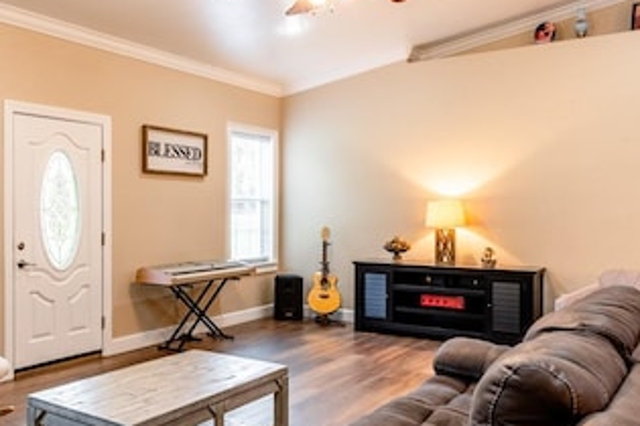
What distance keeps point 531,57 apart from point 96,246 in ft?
14.1

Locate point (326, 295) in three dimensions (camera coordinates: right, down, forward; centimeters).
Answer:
(3, 86, 676)

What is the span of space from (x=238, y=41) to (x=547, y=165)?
9.93 feet

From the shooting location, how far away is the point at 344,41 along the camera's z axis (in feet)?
19.8

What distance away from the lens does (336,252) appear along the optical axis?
7.10 metres

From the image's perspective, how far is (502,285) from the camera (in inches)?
235

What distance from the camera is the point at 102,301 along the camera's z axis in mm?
5083

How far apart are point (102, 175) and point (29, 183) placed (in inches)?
28.2

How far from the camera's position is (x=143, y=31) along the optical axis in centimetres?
497

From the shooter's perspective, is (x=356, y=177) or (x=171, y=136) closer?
(x=171, y=136)

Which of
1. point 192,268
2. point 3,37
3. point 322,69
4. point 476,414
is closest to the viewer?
point 476,414

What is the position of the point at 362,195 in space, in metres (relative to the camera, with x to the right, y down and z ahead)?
(0.42, -0.19, 6.93)

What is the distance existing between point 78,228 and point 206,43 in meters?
2.00

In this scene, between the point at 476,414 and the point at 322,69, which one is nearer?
the point at 476,414

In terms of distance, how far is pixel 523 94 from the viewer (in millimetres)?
6195

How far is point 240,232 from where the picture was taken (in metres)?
6.86

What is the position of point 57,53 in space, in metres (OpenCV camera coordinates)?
(-2.05, -1.25, 4.60)

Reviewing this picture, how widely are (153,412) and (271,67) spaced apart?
466 cm

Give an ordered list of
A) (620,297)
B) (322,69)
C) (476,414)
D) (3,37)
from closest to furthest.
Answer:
(476,414) → (620,297) → (3,37) → (322,69)

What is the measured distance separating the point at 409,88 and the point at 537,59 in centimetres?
119

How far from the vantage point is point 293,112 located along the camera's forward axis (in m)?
7.32

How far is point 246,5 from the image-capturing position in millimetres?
4722

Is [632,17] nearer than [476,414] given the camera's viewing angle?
No
